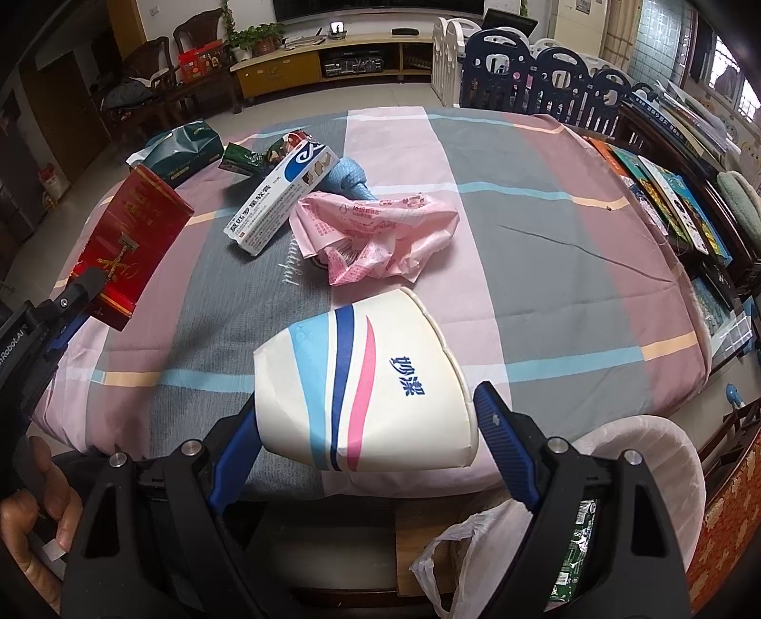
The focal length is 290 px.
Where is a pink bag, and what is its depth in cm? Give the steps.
Pixel: (379, 237)
Endpoints: (295, 237), (449, 242)
Apparent size = √((449 - 295)² + (242 - 237)²) = 154 px
Actual size ≈ 12.0 cm
Distance = focal length · actual size / apparent size = 290 · 12.0 / 154 = 22.6 cm
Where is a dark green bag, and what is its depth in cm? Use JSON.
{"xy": [178, 153], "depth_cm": 31.2}
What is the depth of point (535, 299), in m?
0.222
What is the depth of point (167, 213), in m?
0.139
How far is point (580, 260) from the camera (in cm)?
24.0
